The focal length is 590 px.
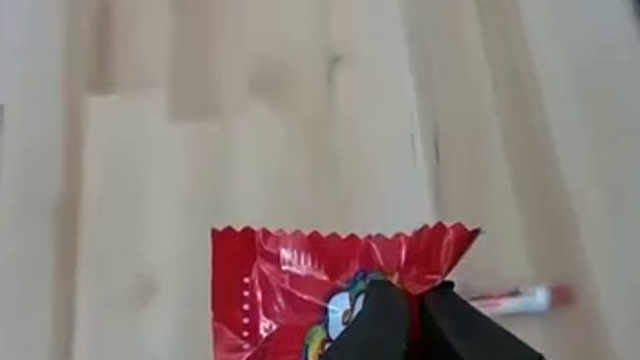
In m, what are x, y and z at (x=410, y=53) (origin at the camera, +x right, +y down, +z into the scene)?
(0.051, -0.071, 0.333)

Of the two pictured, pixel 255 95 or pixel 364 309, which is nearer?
pixel 364 309

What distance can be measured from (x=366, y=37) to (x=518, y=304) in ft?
0.55

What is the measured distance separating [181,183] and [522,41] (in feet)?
0.67

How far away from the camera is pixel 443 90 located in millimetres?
324

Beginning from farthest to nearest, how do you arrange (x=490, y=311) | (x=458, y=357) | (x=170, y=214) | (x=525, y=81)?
(x=525, y=81) > (x=170, y=214) > (x=490, y=311) > (x=458, y=357)

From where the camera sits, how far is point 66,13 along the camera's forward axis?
0.35 metres

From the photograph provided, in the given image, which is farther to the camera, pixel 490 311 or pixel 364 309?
pixel 490 311

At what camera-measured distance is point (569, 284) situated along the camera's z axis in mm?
281

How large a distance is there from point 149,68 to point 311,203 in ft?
0.40

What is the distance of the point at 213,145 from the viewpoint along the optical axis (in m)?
0.32

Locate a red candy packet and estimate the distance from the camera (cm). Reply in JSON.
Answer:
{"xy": [291, 326], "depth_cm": 11.4}

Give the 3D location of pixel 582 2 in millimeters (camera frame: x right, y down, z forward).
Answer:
(155, -104, 342)

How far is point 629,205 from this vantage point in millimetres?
295

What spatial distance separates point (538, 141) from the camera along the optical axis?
310 mm

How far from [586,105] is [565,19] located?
5.7cm

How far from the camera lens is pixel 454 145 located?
0.31 meters

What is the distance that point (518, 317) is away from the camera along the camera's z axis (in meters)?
0.28
